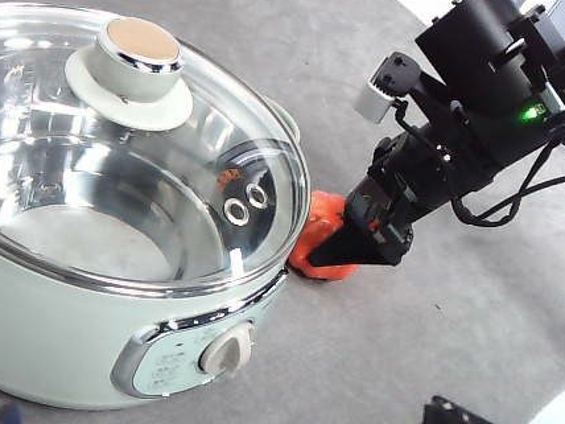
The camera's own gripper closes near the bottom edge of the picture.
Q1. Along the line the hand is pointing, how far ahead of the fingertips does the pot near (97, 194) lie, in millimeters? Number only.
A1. 360

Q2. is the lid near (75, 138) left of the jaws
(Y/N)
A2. Y

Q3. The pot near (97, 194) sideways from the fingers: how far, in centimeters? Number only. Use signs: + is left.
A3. 10.2

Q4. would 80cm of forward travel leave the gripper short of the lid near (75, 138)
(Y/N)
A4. N

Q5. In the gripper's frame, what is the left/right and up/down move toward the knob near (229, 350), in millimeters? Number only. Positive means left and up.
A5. -2, -78

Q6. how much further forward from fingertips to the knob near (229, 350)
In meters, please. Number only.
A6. 0.198

